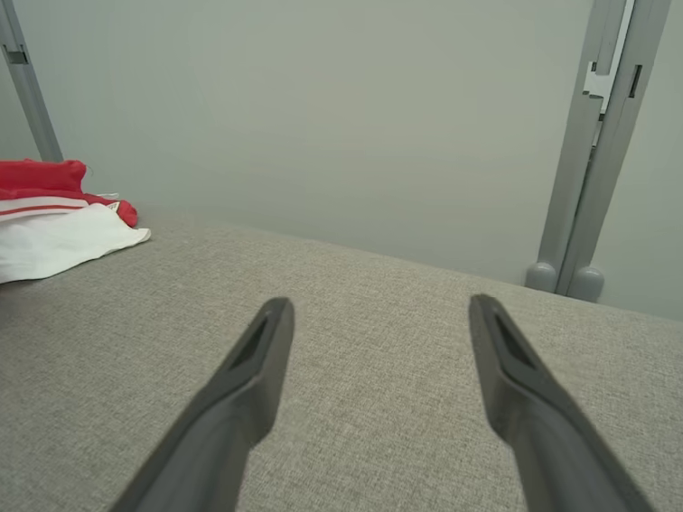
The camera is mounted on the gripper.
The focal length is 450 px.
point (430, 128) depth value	56.2 cm
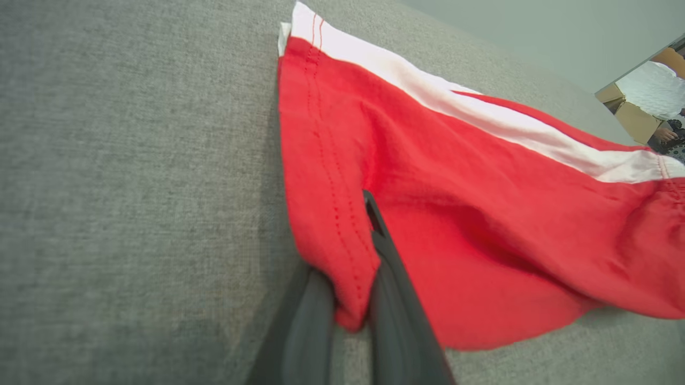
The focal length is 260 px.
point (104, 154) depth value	8.8 cm
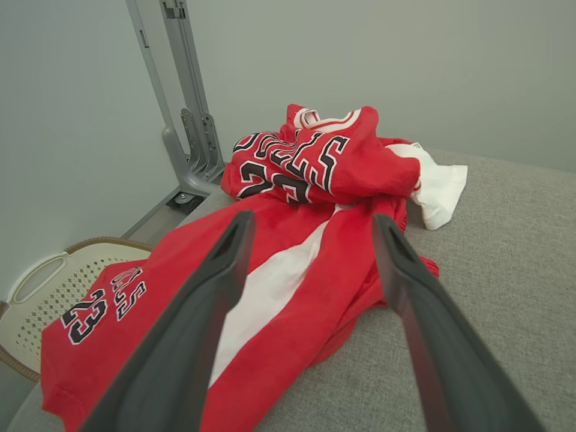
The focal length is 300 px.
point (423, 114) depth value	56.1 cm
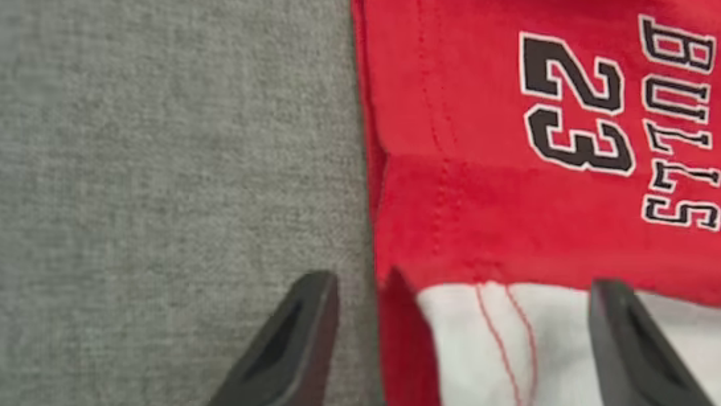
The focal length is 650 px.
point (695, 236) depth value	14.9 cm
